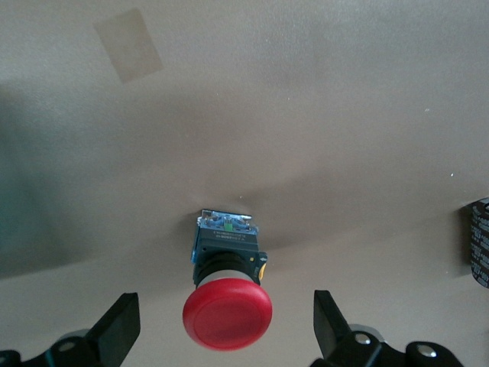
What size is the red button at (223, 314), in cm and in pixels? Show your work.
Physical span ≈ 4.0 cm
Edge pixels: (182, 314), (271, 314)
Apparent span = 271 - 182 = 89 px
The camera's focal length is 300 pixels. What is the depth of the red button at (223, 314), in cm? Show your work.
Distance from the camera = focal length * physical span / apparent span = 300 * 4.0 / 89 = 13.5 cm
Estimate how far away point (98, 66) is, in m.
0.153
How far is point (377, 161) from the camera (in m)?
0.191
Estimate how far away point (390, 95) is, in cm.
17.5
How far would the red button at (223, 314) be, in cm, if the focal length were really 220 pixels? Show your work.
Distance from the camera = focal length * physical span / apparent span = 220 * 4.0 / 89 = 9.9 cm
